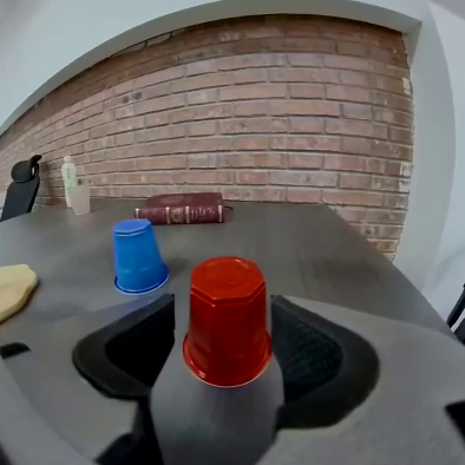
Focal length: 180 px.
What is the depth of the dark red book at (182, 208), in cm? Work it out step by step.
Physical size ≈ 21.9 cm
Endpoints: (134, 210), (223, 207)
Size in the image = √((223 − 134)² + (210 − 207)²) = 89 px
Distance from the camera = focal length × physical size / size in the image = 180 × 21.9 / 89 = 44.3 cm
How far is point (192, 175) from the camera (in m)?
0.668
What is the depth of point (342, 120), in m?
0.481
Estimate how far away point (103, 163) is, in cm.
77.5
